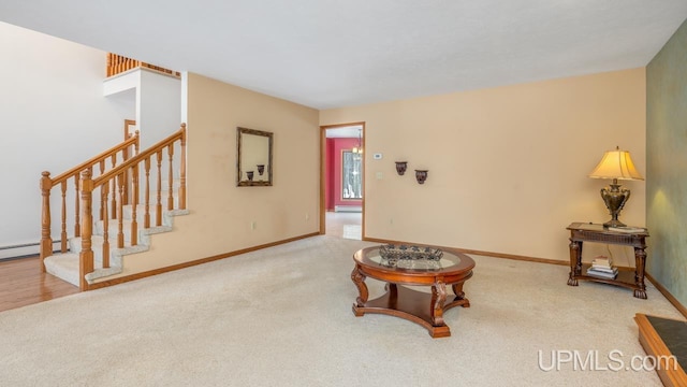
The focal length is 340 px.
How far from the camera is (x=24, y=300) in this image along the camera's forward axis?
2957 millimetres

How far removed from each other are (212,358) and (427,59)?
341cm

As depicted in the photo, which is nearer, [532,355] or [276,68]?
[532,355]

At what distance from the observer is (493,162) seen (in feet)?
15.7

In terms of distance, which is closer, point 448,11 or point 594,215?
point 448,11

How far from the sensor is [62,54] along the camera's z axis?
4.98 m

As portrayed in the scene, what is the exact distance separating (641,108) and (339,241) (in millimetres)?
4390

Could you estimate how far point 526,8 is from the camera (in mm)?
2578

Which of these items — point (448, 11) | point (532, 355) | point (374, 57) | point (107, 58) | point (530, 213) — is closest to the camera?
point (532, 355)

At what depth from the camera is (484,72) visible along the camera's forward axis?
4109 mm

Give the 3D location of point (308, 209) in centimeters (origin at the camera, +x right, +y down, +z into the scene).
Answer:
(-64, 28, 621)

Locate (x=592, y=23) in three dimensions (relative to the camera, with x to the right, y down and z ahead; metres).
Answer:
(2.06, -1.41, 2.82)

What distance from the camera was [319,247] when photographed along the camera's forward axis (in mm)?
5293

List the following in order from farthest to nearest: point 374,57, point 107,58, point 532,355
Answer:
point 107,58 > point 374,57 > point 532,355

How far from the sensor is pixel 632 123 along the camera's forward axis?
395 cm

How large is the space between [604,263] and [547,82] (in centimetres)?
234

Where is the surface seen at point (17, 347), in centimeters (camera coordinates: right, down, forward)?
(-206, 97, 215)

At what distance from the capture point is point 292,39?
3.18 m

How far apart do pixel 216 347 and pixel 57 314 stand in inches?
59.7

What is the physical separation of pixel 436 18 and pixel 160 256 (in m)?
3.73

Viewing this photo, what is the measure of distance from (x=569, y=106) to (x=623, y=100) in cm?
52

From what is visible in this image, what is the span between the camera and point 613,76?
4020 mm
